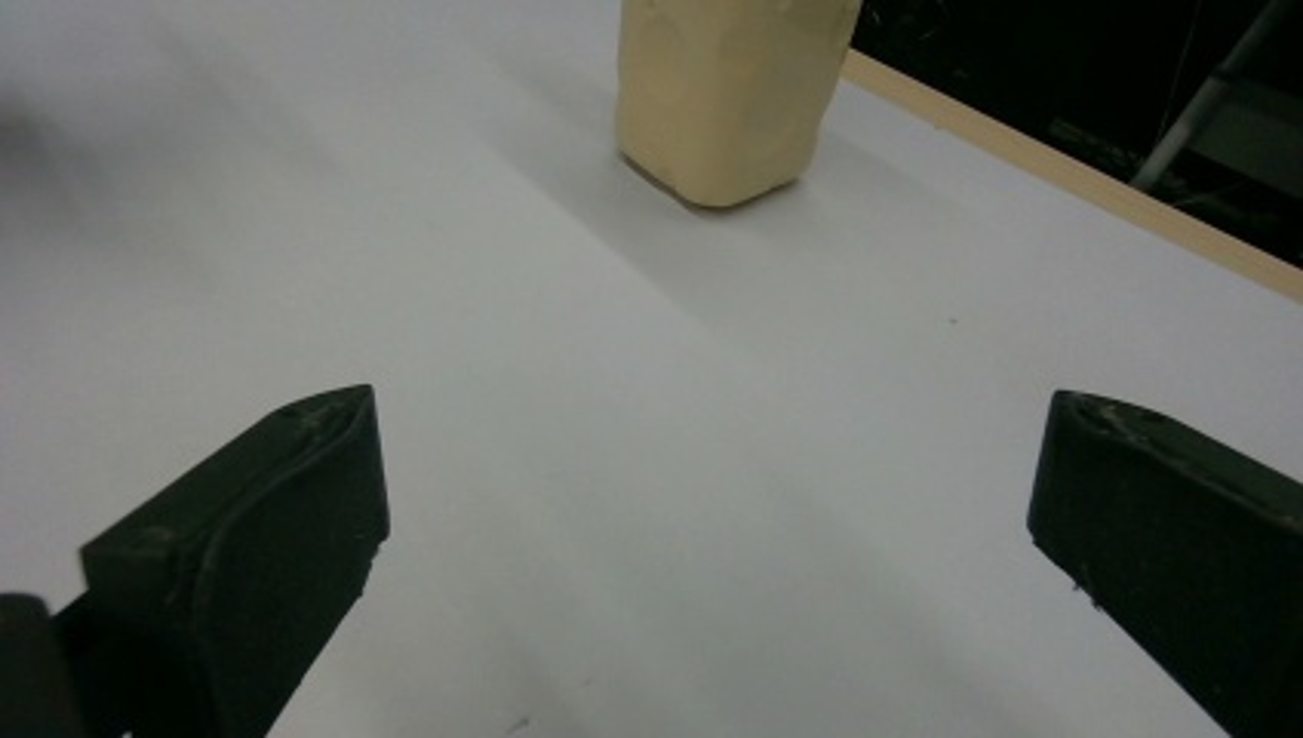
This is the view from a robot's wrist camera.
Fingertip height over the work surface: 9 centimetres
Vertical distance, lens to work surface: 18 centimetres
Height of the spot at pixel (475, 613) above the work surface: 0 centimetres
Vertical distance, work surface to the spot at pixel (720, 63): 7 centimetres
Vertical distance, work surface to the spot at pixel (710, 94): 6 centimetres
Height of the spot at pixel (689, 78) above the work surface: 6 centimetres
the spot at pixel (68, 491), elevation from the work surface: 0 centimetres
